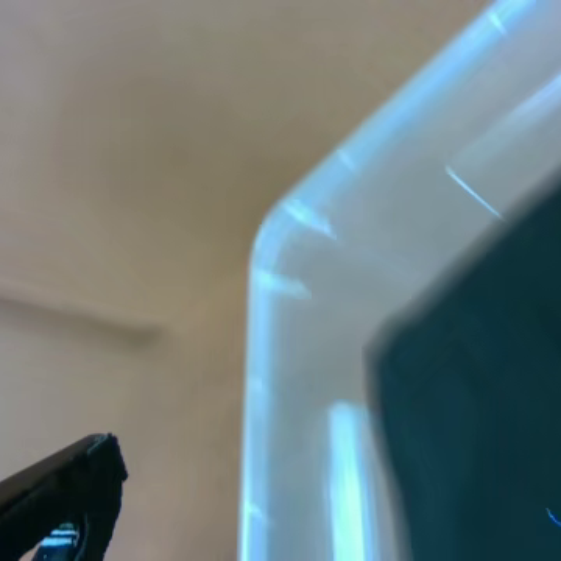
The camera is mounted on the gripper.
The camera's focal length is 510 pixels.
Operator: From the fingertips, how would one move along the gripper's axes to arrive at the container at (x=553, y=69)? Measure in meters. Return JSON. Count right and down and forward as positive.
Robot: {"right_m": 0.073, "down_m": -0.064, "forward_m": 0.133}
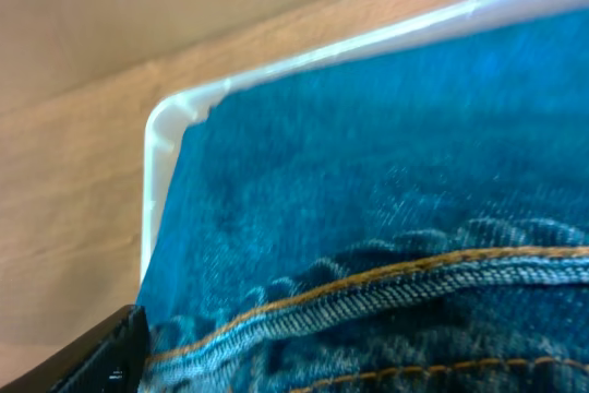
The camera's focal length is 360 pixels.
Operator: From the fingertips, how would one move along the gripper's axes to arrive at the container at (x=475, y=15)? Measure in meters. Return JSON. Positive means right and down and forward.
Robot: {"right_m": 0.134, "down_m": -0.082, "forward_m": 0.167}
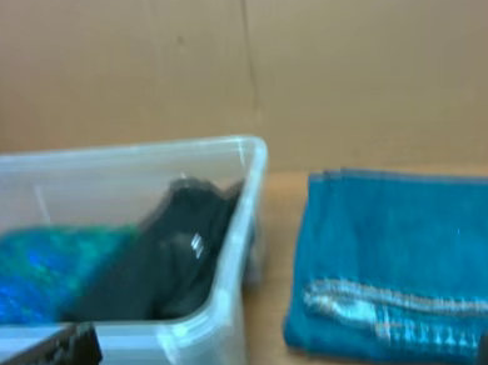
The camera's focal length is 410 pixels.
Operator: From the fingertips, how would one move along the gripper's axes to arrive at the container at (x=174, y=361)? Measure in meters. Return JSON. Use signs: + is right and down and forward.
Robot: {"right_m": -0.067, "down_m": 0.116, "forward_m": 0.106}
